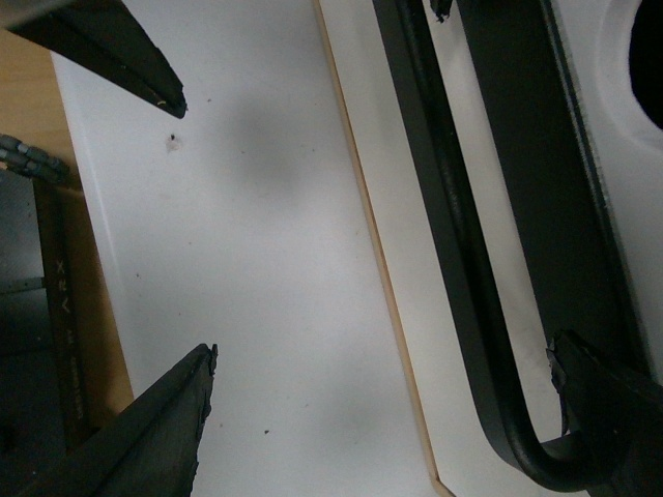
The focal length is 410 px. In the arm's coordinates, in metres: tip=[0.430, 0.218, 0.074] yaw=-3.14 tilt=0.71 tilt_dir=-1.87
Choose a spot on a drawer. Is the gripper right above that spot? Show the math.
Drawer: at (613, 176)
Going straight down, the gripper lands at: (276, 325)
Offset right in the picture ≈ 0.048 m
Offset up in the picture ≈ 0.039 m
Picture right, in the arm's axes = (cos(yaw), sin(yaw)) = (cos(-3.14), sin(-3.14)) = (-1.000, -0.002)
Picture up, in the arm's axes = (-sin(yaw), cos(yaw)) = (0.002, -1.000)
Move = offset right × picture right + offset up × picture up = 0.048 × (-1.000, -0.002) + 0.039 × (0.002, -1.000) = (-0.048, -0.039) m
Goal = tip + move = (0.430, 0.218) + (-0.048, -0.039) = (0.382, 0.179) m
Distance to move = √((-0.048)² + (-0.039)²) = 0.062 m
Lined up (within 0.02 m)? 0.062 ≥ 0.02, so no
